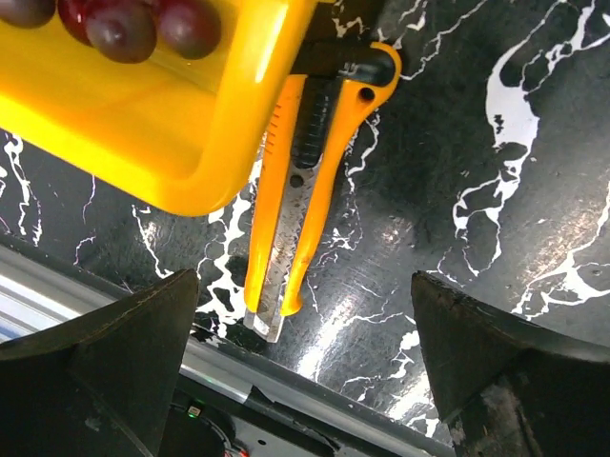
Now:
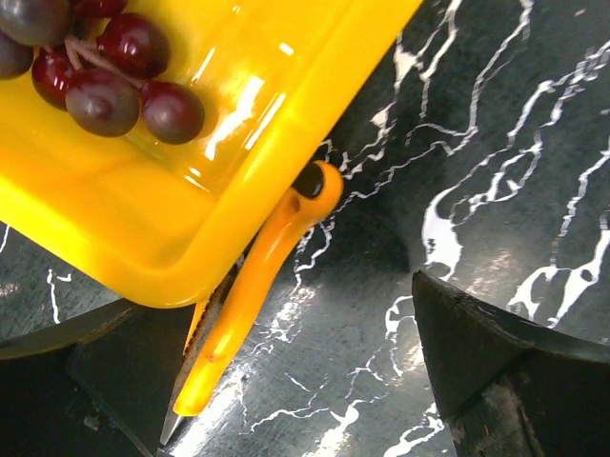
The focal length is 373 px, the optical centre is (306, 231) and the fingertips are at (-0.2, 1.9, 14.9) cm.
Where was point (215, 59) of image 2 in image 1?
out of view
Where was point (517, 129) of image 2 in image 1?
out of view
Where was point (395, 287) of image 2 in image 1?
[459, 178]
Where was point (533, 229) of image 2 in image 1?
out of view
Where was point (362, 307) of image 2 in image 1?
[424, 206]
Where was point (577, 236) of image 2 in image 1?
out of view
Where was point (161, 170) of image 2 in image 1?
[197, 92]
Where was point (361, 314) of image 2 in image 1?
[424, 213]
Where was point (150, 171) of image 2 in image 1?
[185, 94]
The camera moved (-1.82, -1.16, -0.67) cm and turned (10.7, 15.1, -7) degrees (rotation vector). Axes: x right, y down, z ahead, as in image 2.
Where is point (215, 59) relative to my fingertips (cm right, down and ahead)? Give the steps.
Match in image 1: out of view, so can't triangulate
Depth by eye ≈ 13.2 cm
Right of the camera = (x − centre x) × depth ÷ focal length = (215 − 306) × 13.2 ÷ 373 = -3.2 cm
Down from the camera = (y − centre y) × depth ÷ focal length = (59 − 231) × 13.2 ÷ 373 = -6.1 cm
Offset = (right, down, depth) − fingertips = (-3.2, -6.1, 13.2) − (-0.2, 1.9, 14.9) = (-3.0, -8.0, -1.7) cm
Between the fingers? no
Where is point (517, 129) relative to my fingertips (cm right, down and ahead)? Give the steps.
Match in image 1: out of view, so can't triangulate
Depth by eye ≈ 13.8 cm
Right of the camera ≈ 7.9 cm
Down from the camera ≈ -3.9 cm
Offset = (right, down, depth) − fingertips = (7.9, -3.9, 13.8) − (-0.2, 1.9, 14.9) = (8.1, -5.8, -1.1) cm
Between the fingers? no
